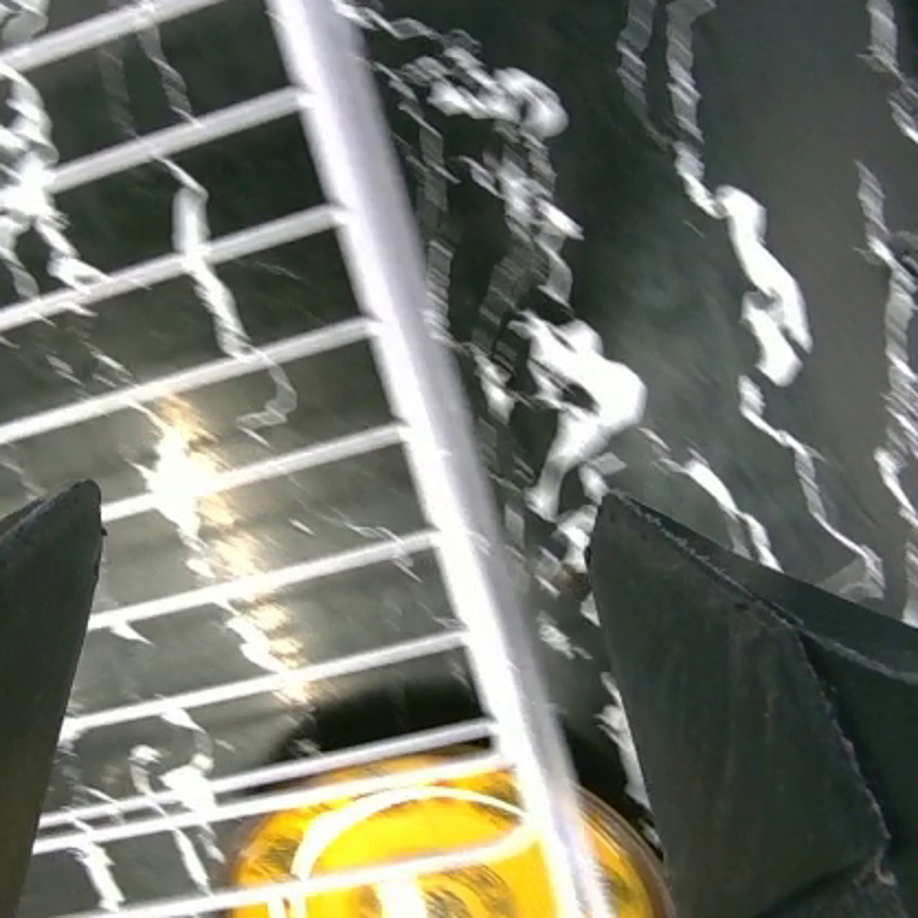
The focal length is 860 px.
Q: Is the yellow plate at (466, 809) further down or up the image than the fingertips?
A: down
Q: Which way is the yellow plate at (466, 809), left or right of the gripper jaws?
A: right
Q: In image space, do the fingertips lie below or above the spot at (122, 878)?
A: above
